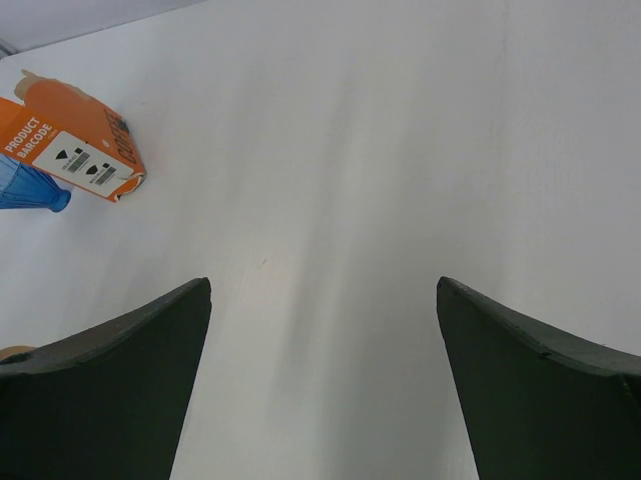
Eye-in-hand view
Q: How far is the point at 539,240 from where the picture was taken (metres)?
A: Maybe 0.265 m.
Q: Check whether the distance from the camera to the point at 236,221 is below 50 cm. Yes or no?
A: yes
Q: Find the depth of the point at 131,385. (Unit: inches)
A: Roughly 3.5 in.
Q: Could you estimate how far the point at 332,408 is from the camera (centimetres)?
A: It's about 27.4 cm away.
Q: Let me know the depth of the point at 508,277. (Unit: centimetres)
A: That's 26.4 cm.
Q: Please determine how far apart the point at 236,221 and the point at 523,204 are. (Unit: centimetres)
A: approx 24.3 cm
